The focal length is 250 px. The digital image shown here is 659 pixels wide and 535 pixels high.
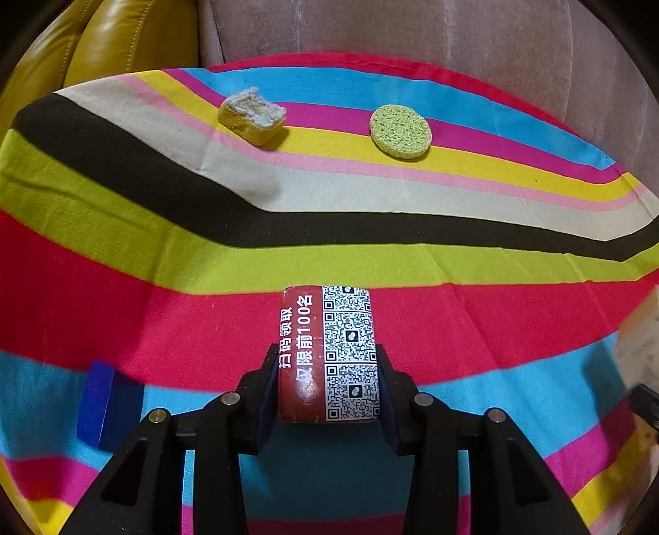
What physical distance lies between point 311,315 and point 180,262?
0.343 ft

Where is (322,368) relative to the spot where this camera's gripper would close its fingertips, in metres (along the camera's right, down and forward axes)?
(-0.001, -0.002, -0.038)

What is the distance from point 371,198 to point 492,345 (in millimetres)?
167

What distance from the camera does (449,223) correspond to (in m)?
0.212

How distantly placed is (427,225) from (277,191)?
138 millimetres

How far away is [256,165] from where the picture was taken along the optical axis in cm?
21.6

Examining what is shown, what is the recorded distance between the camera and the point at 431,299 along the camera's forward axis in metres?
0.154

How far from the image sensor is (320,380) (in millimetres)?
91

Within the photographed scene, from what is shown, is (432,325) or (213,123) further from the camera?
(213,123)

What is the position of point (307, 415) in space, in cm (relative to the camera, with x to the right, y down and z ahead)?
(-0.7, 5.0, 8.5)

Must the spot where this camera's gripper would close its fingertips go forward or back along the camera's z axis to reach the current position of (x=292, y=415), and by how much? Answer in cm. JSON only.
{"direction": "back", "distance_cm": 4.5}

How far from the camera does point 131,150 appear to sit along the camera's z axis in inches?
4.37

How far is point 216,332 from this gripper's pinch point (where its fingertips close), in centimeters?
6.4

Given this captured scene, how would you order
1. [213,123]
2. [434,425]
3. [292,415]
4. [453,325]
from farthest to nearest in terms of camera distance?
1. [213,123]
2. [453,325]
3. [292,415]
4. [434,425]

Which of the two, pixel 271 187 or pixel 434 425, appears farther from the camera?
pixel 271 187

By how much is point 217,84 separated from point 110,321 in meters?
0.305

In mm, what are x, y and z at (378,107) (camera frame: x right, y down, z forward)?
(67, -225, 267)

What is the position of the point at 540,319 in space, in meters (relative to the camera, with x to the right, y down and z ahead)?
(0.161, 0.029, 0.140)

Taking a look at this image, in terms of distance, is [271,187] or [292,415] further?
[271,187]

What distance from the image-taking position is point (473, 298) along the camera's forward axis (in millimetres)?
154

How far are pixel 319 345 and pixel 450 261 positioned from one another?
131 millimetres

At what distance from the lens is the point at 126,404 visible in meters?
0.086

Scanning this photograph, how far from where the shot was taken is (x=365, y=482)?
0.086 m

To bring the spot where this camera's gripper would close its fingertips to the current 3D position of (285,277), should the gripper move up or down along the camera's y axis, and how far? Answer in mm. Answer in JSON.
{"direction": "up", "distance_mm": 38}

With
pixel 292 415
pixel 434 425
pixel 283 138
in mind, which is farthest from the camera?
pixel 283 138

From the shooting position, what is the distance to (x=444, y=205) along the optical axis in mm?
231

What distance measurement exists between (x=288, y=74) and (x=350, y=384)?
0.355m
